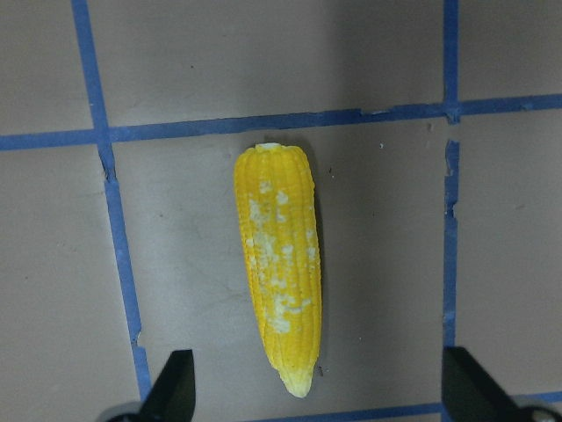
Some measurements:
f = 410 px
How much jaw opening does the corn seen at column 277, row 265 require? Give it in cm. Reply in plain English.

The real-world width of the corn seen at column 277, row 265 is close to 4.7 cm.

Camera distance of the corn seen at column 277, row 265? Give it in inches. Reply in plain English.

In this image, the depth of the corn seen at column 277, row 265 is roughly 9.7 in.

